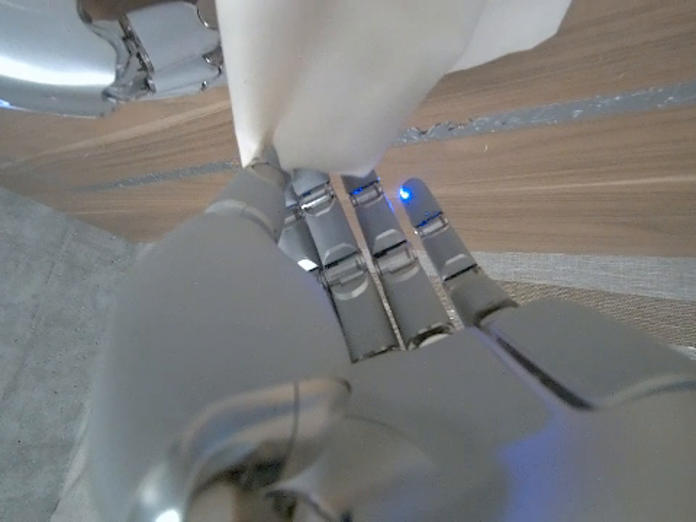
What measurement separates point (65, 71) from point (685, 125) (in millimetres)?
370

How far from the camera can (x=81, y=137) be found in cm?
37.7

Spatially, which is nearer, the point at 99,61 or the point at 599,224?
the point at 99,61

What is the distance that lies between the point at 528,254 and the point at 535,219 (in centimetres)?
10.4

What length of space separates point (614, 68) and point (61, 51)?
29.6 centimetres

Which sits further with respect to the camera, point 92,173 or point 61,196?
point 61,196

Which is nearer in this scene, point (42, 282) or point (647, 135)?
point (647, 135)

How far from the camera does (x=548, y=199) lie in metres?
0.349

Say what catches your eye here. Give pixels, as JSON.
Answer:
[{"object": "cloth", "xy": [340, 73]}]

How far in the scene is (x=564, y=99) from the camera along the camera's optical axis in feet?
0.771

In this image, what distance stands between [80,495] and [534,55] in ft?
3.768

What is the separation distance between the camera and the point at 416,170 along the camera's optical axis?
1.105 ft

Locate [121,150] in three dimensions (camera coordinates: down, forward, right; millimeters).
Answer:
(-131, 390, -292)

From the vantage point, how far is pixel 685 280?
1.361 feet

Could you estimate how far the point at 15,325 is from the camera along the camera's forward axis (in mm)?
713

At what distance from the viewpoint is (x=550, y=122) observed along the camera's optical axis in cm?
25.6

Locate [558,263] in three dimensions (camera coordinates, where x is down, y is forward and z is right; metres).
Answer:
(0.004, 0.467, 0.282)

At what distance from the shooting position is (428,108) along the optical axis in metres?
0.258
